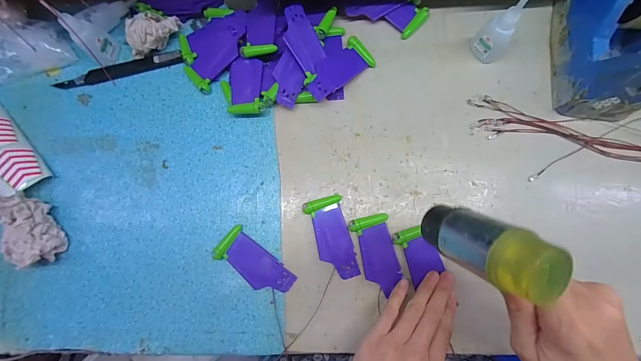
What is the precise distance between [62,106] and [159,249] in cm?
21.9

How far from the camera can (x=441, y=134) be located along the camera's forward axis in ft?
1.089

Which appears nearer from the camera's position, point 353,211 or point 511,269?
point 511,269

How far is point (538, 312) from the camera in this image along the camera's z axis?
179mm

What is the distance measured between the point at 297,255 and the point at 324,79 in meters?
0.200

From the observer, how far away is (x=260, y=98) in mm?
337

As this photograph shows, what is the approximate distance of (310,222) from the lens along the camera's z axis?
1.055 feet

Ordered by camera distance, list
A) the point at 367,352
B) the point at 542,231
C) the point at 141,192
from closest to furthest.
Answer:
the point at 367,352, the point at 542,231, the point at 141,192

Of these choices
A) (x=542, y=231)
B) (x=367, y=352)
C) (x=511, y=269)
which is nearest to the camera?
(x=511, y=269)

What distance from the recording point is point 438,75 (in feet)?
1.131

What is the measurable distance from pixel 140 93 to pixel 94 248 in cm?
19.0

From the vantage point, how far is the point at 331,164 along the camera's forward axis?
1.101ft

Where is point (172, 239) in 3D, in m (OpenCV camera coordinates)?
(-0.169, 0.067, 0.330)

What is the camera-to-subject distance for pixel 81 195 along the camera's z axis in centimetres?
33.9

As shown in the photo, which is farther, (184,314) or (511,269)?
(184,314)

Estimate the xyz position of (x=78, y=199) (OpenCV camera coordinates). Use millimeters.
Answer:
(-285, 22, 340)

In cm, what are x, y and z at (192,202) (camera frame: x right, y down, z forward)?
(-14.9, 2.6, 33.6)

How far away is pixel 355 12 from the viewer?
0.347m

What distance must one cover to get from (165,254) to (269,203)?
129 mm

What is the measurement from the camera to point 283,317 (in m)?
0.310

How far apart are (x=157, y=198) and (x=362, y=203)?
0.781 feet

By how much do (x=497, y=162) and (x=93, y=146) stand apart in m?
0.473

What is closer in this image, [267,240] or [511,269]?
[511,269]
